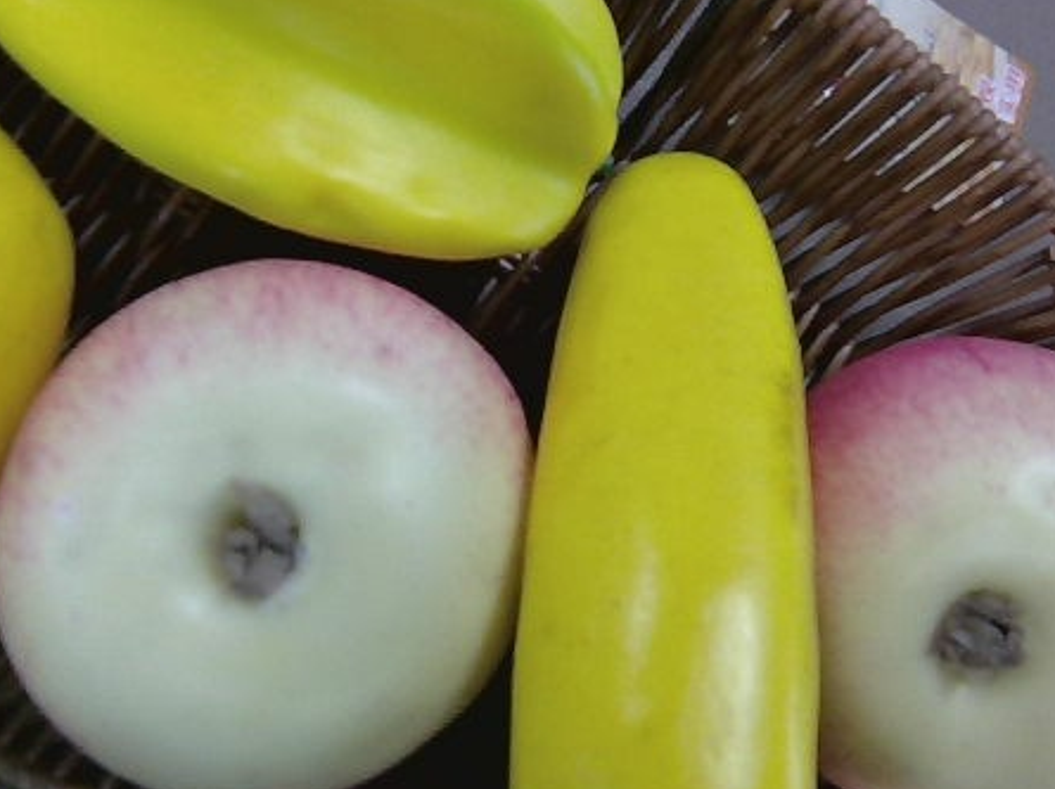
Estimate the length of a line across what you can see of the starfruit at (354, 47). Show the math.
True size ~ 9.1 cm
Edges: (3, 47), (617, 47)
Apparent size = 617 - 3 = 614 px
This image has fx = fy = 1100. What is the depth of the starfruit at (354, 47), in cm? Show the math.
Distance from the camera = focal length * true size / apparent size = 1100 * 9.1 / 614 = 16.3 cm
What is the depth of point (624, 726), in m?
0.123
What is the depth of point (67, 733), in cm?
14.6
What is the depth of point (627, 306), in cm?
15.4
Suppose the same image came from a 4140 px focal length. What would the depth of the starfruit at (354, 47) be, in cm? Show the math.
Distance from the camera = focal length * true size / apparent size = 4140 * 9.1 / 614 = 61.4 cm
